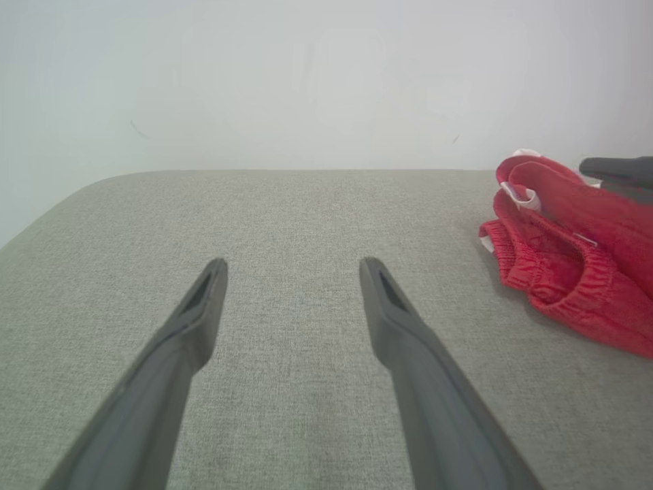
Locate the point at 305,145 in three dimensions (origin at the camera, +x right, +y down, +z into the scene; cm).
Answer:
(-4.0, -18.5, 61.6)

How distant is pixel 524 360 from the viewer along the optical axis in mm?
211

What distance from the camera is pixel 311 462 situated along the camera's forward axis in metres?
0.159

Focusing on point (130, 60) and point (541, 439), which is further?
point (130, 60)

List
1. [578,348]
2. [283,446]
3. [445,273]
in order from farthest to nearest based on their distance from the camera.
[445,273]
[578,348]
[283,446]

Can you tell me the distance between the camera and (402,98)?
588 millimetres

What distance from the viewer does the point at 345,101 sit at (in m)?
0.584

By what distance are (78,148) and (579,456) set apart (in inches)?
31.03

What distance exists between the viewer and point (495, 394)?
193mm

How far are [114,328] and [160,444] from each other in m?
0.191

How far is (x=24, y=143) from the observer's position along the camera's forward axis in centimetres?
56.2

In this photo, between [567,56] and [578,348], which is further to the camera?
[567,56]

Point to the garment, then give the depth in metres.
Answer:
(588, 271), 0.209 metres

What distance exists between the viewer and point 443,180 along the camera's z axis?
438 millimetres

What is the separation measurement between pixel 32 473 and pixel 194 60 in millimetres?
581

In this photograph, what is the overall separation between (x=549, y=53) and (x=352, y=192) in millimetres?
455

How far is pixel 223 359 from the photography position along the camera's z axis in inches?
7.73

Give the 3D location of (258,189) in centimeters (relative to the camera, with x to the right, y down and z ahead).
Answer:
(-8.1, -6.7, 38.9)
